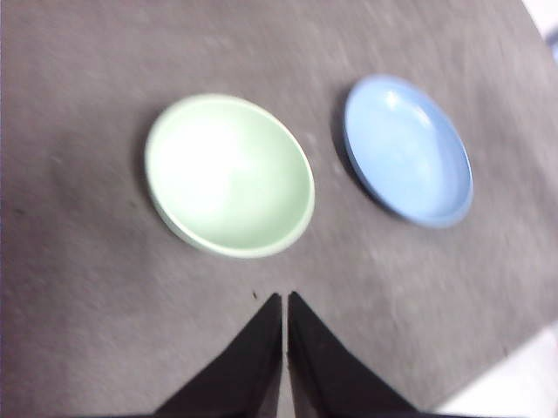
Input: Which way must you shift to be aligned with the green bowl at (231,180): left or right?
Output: left
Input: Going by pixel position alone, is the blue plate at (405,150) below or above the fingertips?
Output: Above
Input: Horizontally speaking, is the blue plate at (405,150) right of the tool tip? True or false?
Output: True
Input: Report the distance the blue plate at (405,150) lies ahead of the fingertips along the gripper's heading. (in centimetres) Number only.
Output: 39.4
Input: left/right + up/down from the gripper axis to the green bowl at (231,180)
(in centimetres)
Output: left by 4.9 and down by 2.9
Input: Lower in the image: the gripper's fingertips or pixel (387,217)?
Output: The gripper's fingertips
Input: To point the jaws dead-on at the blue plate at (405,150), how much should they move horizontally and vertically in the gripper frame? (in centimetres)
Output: right by 15.2 and down by 3.5
